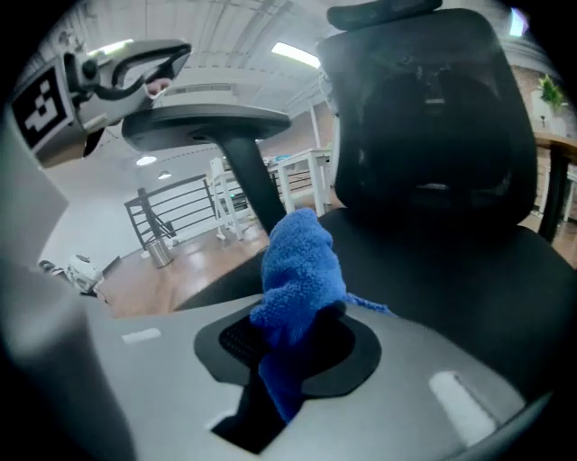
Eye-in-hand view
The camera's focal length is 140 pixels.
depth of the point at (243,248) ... 124.9 centimeters
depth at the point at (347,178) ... 30.3 centimeters
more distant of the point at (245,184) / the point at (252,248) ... the point at (252,248)
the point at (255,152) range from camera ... 18.2 centimeters
